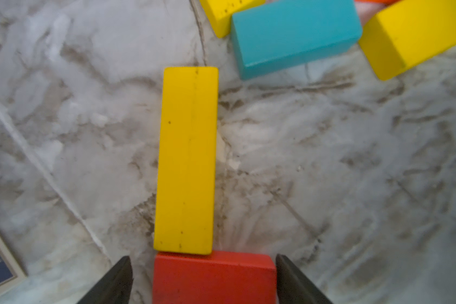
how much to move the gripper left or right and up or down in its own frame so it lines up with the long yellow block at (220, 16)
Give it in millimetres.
Shift 7 mm right and 109 mm up.
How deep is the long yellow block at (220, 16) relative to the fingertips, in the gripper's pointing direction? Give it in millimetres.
About 58 mm along the axis.
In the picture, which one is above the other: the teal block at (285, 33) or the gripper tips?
The teal block at (285, 33) appears above the gripper tips in the picture.
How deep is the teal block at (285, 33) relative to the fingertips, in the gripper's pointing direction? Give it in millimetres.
About 49 mm along the axis.
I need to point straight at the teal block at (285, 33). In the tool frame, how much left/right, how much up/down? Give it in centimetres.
Shift 4.0 cm right and 10.1 cm up.
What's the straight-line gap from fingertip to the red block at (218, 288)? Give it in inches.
About 0.5 in straight-line.
